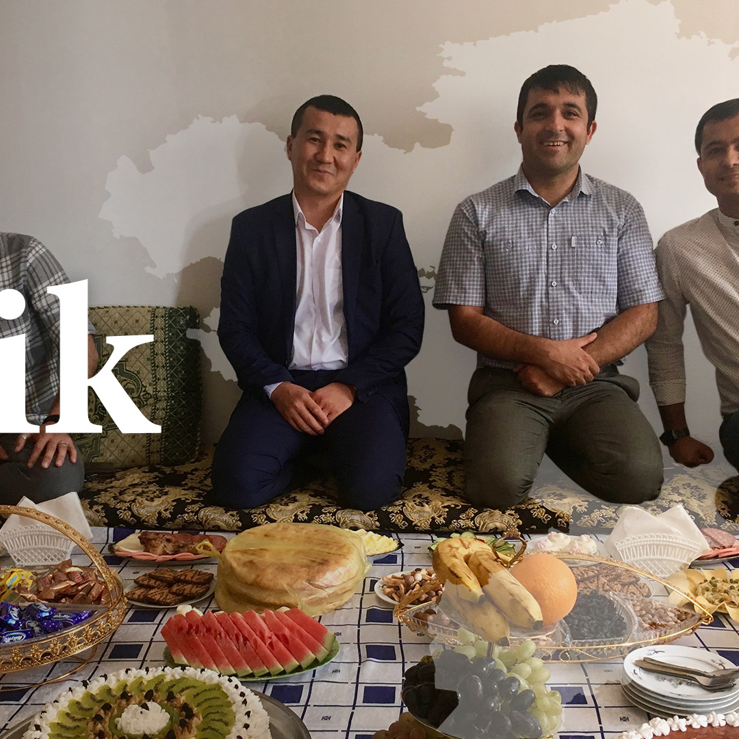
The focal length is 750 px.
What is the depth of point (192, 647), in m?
1.117
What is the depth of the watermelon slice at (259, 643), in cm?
109.7
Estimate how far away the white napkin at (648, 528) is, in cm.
145.7
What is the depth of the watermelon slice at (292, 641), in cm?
112.2
